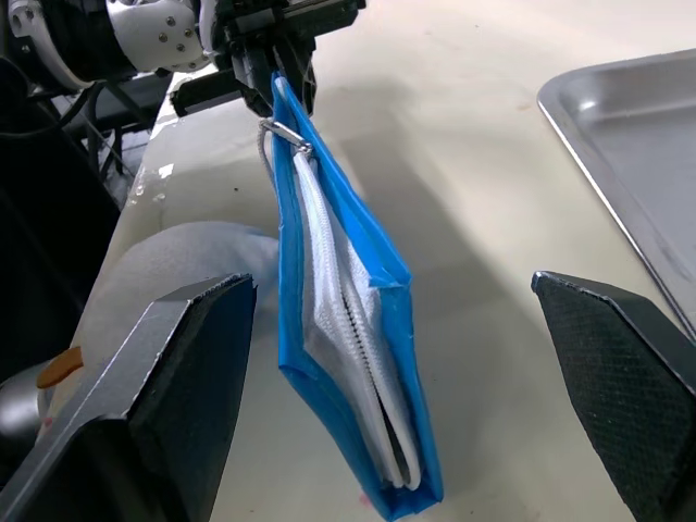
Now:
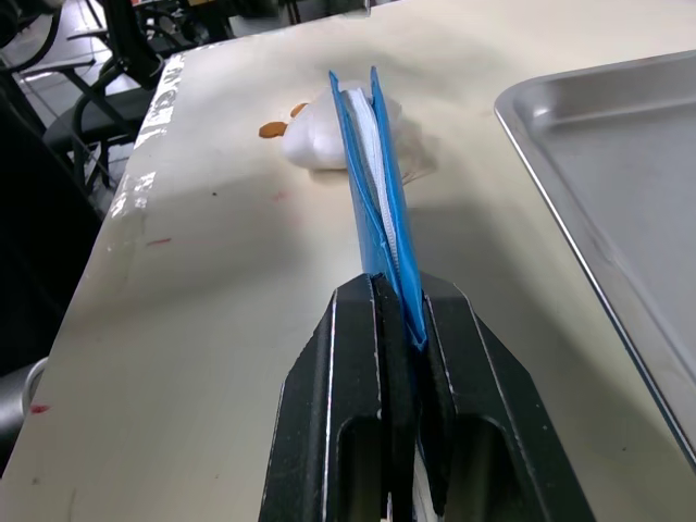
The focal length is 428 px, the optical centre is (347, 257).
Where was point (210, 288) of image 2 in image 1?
hidden
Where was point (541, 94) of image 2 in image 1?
[587, 86]
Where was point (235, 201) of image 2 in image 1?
[258, 196]
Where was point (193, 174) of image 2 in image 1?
[212, 166]
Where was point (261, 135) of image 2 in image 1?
hidden
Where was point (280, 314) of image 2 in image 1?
hidden
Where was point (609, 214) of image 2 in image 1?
[675, 220]
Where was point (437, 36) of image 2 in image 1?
[467, 22]
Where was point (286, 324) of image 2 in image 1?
hidden
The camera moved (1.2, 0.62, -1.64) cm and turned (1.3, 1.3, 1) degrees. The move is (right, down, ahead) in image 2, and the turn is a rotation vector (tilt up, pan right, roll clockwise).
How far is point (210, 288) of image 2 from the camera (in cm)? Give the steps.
In image 1: hidden, so can't triangulate
Depth by eye ≈ 22.1 cm
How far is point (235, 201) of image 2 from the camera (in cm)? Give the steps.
In image 1: (258, 196)
Lens distortion: small
Corrected for the turn = (258, 196) rotated by (-1.3, -1.3, -1) degrees = (247, 207)
Disparity in x = 247 - 235 = 12 px
Pixels from centre = 247 - 347 = -100 px
Depth = (focal length · move right - pixels from centre · move ahead) / disparity = (428 · 1.2 - (-100) · (-1.64)) / 12 = (513.6 - 164) / 12 = 349.6 / 12 = 29.1 cm
